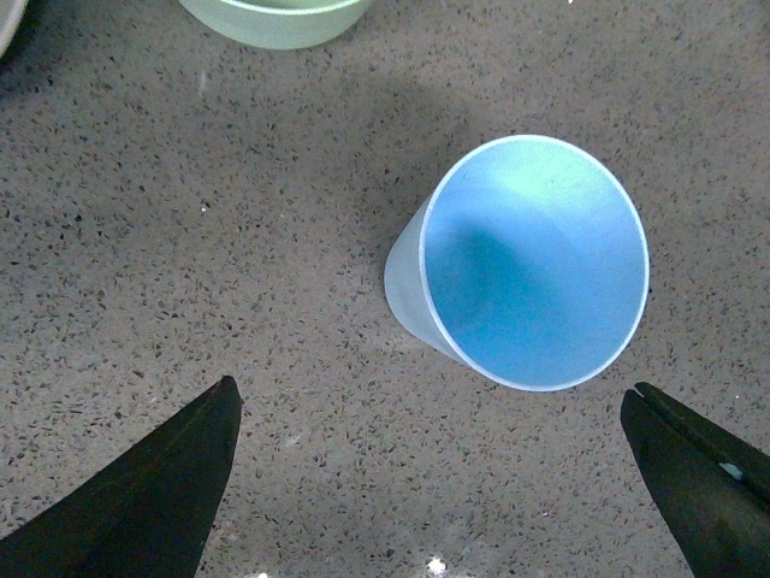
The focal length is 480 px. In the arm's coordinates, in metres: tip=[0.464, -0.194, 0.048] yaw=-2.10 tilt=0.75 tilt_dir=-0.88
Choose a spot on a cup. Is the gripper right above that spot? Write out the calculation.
Cup: at (535, 300)
Going straight down, the gripper lands at: (321, 387)
Offset right in the image: about 0.075 m
Offset up in the image: about 0.036 m
Image right, in the arm's axes = (cos(yaw), sin(yaw)) = (cos(-2.10), sin(-2.10)) = (-0.505, -0.863)
Image up, in the arm's axes = (-sin(yaw), cos(yaw)) = (0.863, -0.505)
Move = offset right * image right + offset up * image up = 0.075 * (-0.505, -0.863) + 0.036 * (0.863, -0.505) = (-0.007, -0.083) m
Target = tip + move = (0.464, -0.194) + (-0.007, -0.083) = (0.457, -0.277) m
Length of the move = sqrt((-0.007)^2 + (-0.083)^2) = 0.083 m
Lined up (within 0.02 m)? 0.083 >= 0.02, so no
